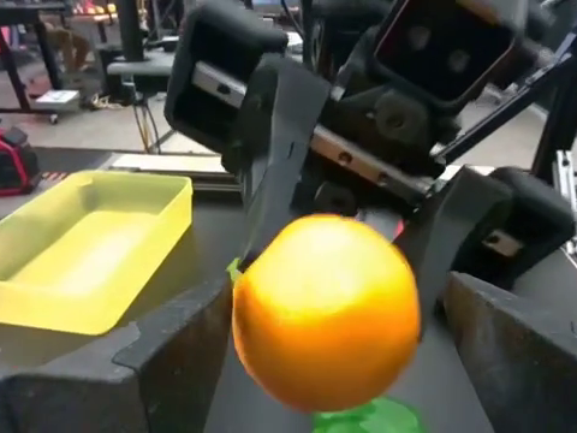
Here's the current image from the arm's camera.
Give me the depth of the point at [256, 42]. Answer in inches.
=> Looks like 6 inches.
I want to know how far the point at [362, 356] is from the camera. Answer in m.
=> Approximately 0.09 metres.
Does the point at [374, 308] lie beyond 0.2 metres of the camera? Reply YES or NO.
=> NO
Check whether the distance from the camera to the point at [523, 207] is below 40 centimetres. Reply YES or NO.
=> YES
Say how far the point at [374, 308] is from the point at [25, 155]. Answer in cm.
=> Around 297 centimetres.
